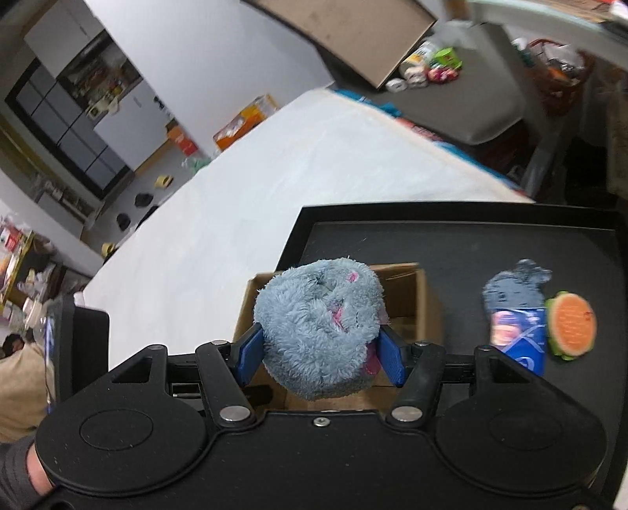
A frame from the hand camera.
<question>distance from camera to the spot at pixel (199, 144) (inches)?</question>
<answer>56.5 in</answer>
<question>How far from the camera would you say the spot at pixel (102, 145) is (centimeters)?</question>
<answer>232.8 cm</answer>
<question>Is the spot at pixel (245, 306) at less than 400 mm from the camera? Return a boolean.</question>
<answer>true</answer>
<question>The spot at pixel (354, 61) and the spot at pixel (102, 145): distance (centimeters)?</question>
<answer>311.7 cm</answer>
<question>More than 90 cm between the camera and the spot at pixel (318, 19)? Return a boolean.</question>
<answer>false</answer>
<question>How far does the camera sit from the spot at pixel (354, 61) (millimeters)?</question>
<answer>563 mm</answer>
